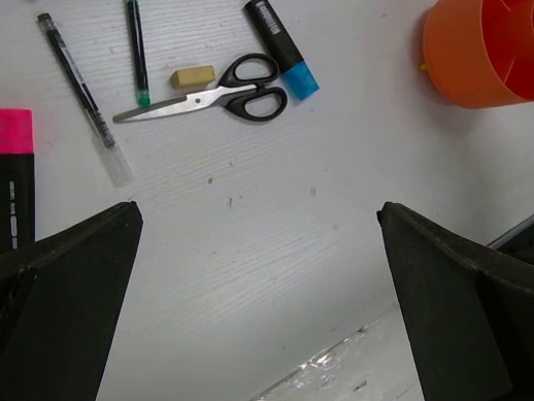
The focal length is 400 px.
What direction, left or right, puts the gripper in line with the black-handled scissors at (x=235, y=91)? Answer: left
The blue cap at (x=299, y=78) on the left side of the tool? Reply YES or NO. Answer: NO
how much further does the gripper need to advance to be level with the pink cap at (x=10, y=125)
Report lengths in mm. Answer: 119 millimeters
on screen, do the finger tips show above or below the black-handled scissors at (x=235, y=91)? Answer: below
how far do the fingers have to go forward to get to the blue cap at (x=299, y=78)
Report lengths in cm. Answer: 22.9 centimeters
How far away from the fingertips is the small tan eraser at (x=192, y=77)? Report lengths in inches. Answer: 8.5 inches
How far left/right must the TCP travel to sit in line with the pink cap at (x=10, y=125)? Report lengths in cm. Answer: 18.1 centimeters to the left
